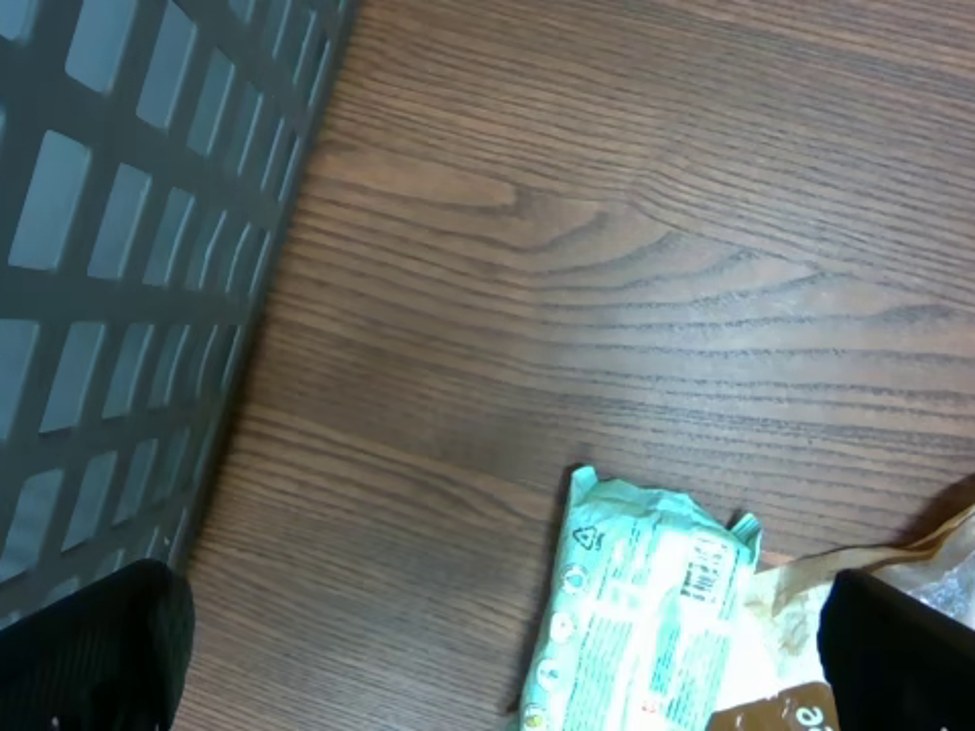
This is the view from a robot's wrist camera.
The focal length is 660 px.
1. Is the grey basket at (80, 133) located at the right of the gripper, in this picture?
nope
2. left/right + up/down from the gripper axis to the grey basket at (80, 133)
It's 8.2 centimeters left and 5.7 centimeters up in the gripper's frame.
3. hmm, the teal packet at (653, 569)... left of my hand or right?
Right, that's it.
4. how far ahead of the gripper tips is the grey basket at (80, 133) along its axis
6.7 centimeters forward.
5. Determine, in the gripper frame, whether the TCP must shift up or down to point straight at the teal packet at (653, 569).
It's down in the gripper's frame.
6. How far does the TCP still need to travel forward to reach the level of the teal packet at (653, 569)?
12.6 centimeters from the fingertips.
